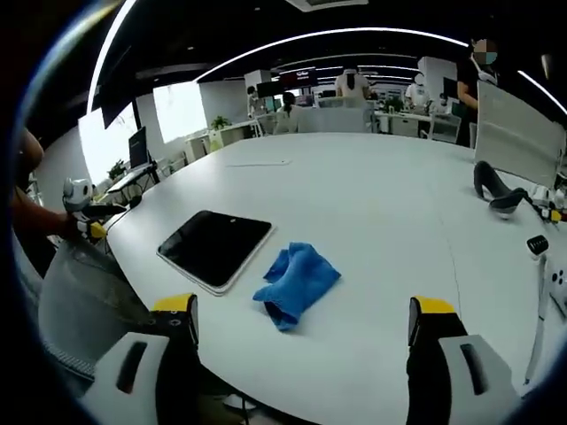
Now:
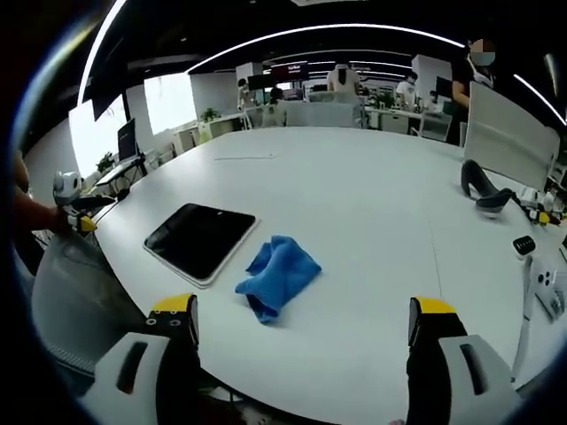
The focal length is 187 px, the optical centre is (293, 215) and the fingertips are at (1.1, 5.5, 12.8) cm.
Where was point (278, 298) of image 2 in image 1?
[298, 305]
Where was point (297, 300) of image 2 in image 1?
[316, 307]
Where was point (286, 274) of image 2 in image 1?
[305, 281]
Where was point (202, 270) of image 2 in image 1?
[218, 277]
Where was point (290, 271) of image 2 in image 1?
[309, 278]
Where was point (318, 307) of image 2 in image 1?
[338, 314]
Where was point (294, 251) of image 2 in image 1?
[313, 257]
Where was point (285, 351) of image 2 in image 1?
[304, 359]
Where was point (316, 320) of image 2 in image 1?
[336, 327]
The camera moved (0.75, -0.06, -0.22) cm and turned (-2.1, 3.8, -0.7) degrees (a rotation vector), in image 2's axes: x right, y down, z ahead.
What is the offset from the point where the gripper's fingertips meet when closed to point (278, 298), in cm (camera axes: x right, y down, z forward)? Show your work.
In image 1: (298, 305)
Lens distortion: small
With the camera's turn undone = (298, 305) rotated by (2.1, -3.8, 0.7) degrees = (285, 297)
Shift in x = 285 - 278 = 7 px, too small to triangulate
Estimated depth: about 18.8 cm
Right of the camera: about -1.7 cm
Down from the camera: about 9.1 cm
From the fingertips = (right, down, depth) - fingertips = (-1.7, 9.1, 18.8) - (1.1, 5.5, 12.8) = (-2.8, 3.6, 6.0) cm
Between the fingers? no
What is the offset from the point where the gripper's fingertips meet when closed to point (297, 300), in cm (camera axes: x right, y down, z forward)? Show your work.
In image 1: (316, 307)
Lens distortion: small
With the camera's turn undone = (316, 307) rotated by (2.1, -3.8, 0.7) degrees = (302, 298)
Shift in x = 302 - 297 = 5 px, too small to triangulate
Estimated depth: about 21.0 cm
Right of the camera: about 0.4 cm
Down from the camera: about 10.3 cm
From the fingertips = (right, down, depth) - fingertips = (0.4, 10.3, 21.0) - (1.1, 5.5, 12.8) = (-0.7, 4.8, 8.2) cm
Between the fingers? no
